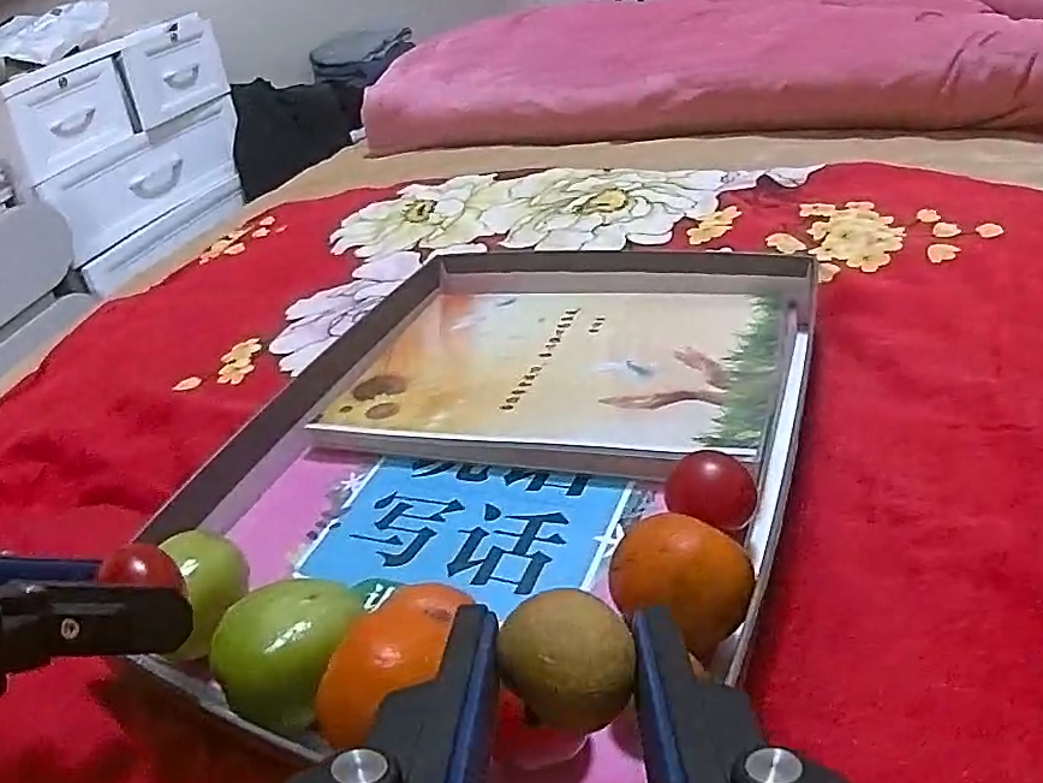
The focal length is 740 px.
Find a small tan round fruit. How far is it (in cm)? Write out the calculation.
Position in the image: (567, 654)
Endpoints: (517, 606), (622, 710)
Span in the image = sqrt((622 - 517)**2 + (710 - 606)**2) = 148 px
Actual span ~ 2.3 cm
Depth = focal length * actual span / span in the image = 740 * 2.3 / 148 = 11.5 cm
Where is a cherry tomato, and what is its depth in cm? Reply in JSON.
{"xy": [141, 562], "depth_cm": 18.2}
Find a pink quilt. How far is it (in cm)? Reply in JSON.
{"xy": [1029, 41], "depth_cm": 53.8}
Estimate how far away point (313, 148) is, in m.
1.61
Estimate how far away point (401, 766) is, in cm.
7.9
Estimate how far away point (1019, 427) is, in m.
0.25
